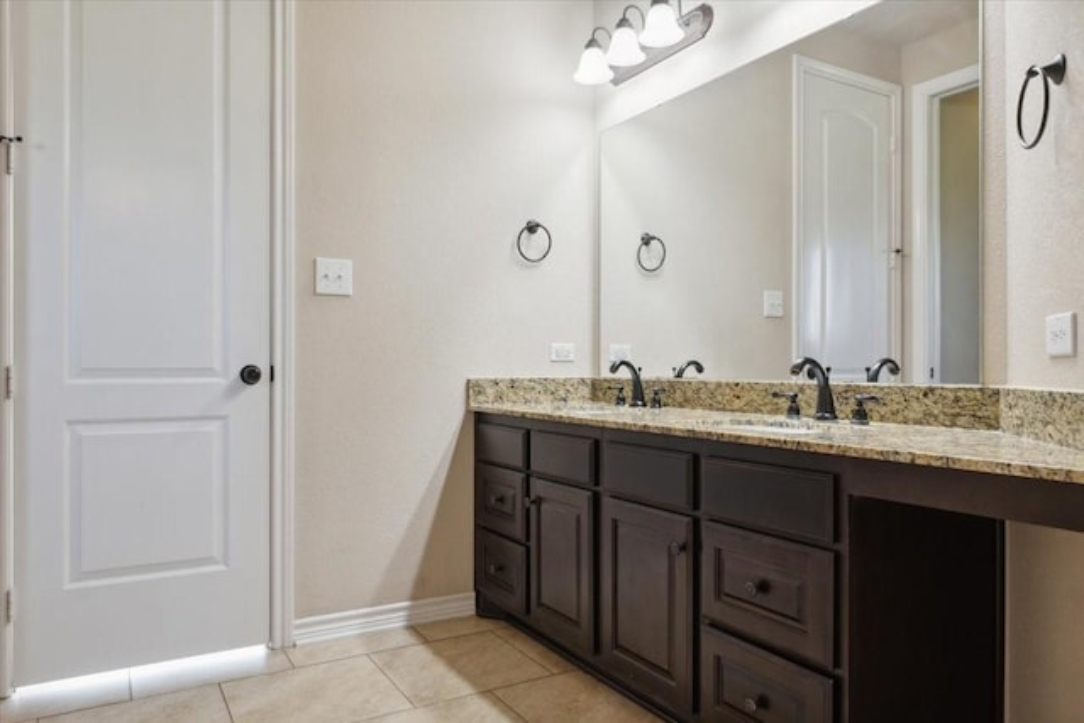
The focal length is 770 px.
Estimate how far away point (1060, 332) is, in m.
1.534
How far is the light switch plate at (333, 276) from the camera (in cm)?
257.4
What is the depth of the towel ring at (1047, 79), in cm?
155.7
